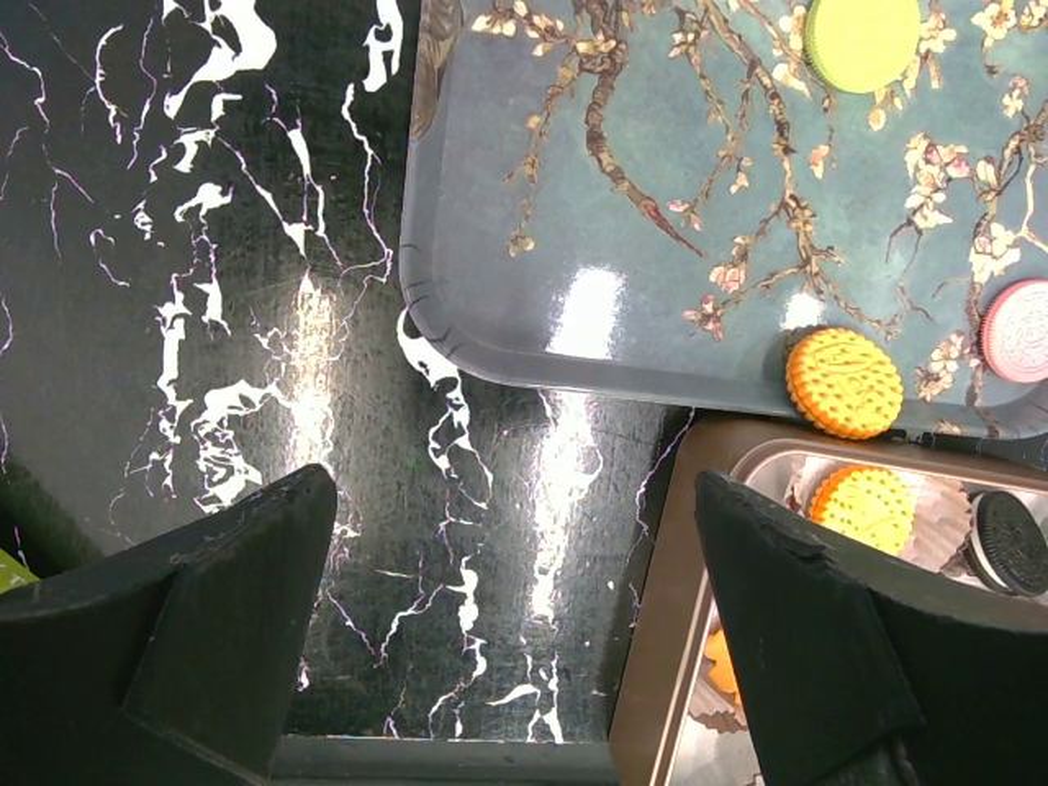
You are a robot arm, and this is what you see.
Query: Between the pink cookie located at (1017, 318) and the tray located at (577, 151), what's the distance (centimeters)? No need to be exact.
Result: approx 20cm
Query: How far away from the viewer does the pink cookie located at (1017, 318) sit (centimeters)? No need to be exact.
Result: Its depth is about 27cm.
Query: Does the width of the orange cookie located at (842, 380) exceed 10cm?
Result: No.
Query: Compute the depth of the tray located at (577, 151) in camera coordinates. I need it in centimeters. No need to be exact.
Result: 25cm.
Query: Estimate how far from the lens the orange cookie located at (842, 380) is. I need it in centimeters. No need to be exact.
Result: Around 25cm.
